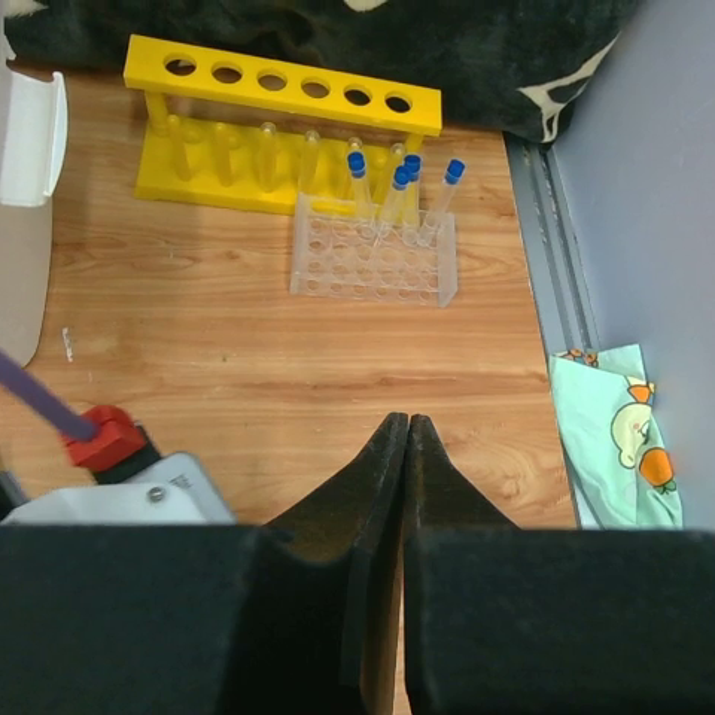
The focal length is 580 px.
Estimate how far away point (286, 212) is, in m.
0.492
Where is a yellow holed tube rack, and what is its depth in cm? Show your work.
Location: (210, 163)
Endpoints: (263, 210), (289, 63)
Size in the image = sqrt((289 - 263)^2 + (210 - 63)^2) = 149 px
Real size ≈ 11.5 cm
Distance from the camera = focal length * real size / size in the image = 580 * 11.5 / 149 = 44.8 cm
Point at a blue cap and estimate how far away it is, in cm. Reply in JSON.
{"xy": [456, 170], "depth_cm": 45.6}
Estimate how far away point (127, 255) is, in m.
0.446
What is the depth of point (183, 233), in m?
0.464
